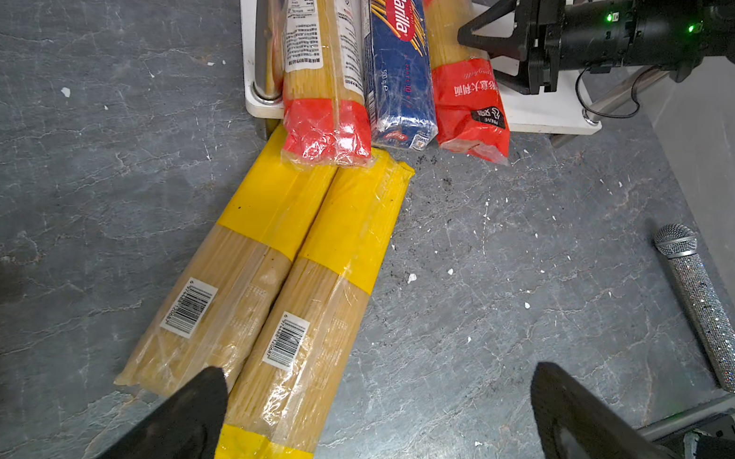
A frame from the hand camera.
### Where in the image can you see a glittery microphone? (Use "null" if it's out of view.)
(701, 311)

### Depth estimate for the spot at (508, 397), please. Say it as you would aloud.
Three hundred forty-nine millimetres.

